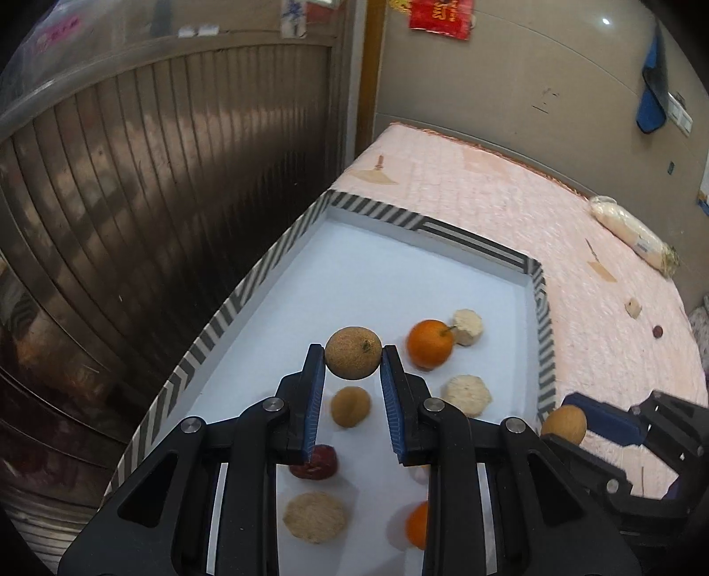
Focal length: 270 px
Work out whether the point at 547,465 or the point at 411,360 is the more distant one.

It would be the point at 411,360.

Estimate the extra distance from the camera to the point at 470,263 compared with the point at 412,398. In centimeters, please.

Around 16.5 cm deeper.

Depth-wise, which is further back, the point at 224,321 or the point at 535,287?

The more distant is the point at 535,287.

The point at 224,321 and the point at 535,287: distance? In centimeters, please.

Approximately 26.0 cm.

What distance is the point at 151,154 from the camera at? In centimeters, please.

Approximately 19.4 cm.

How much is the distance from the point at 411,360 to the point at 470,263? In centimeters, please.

Estimated: 12.9 cm.

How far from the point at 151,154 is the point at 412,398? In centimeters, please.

~30.0 cm

